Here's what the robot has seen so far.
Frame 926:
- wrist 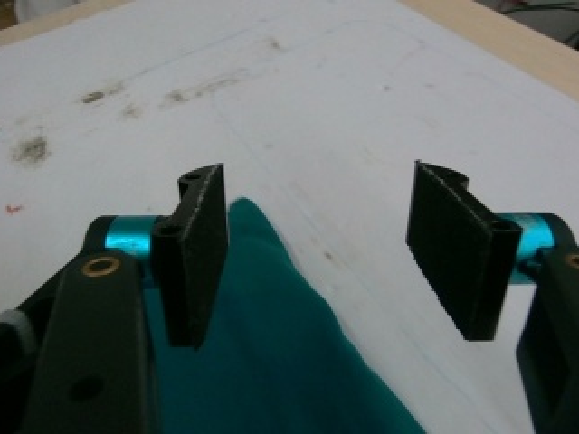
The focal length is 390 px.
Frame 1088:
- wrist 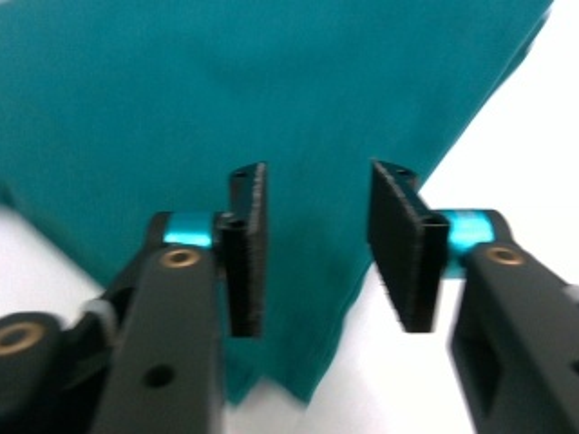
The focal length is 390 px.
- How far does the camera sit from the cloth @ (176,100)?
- Roughly 6.9 inches from the viewpoint.
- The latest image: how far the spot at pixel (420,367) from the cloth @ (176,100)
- approx 5.7 inches
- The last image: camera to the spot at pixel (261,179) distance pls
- Close to 4.1 inches.
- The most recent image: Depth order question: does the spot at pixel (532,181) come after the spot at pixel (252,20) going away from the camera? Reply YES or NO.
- NO
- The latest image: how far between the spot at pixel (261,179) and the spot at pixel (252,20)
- I'd say 5.0 inches.
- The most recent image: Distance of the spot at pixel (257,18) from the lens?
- Roughly 7.7 inches.
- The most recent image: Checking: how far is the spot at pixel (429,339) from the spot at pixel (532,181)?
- I'd say 3.4 inches.
